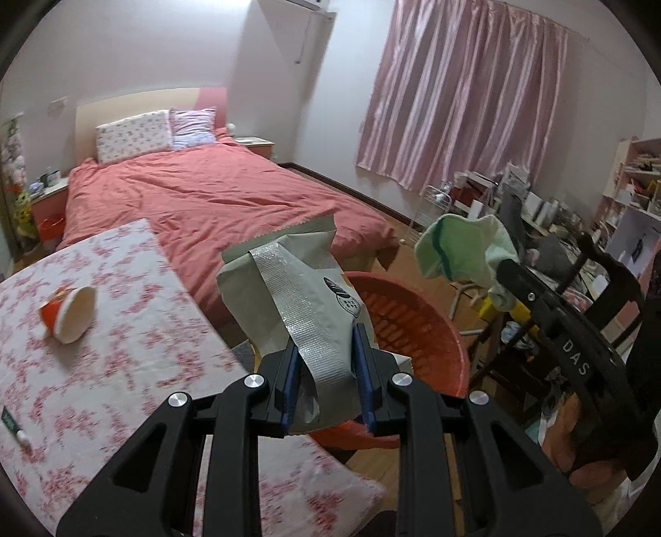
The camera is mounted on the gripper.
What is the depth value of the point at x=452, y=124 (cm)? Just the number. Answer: 177.5
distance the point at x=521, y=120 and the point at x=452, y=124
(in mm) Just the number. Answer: 642
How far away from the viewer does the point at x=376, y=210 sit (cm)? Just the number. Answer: 264.5
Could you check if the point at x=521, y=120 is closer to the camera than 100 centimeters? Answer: No.
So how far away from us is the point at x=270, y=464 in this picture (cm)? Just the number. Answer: 16.5
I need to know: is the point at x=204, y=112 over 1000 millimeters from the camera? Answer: Yes.
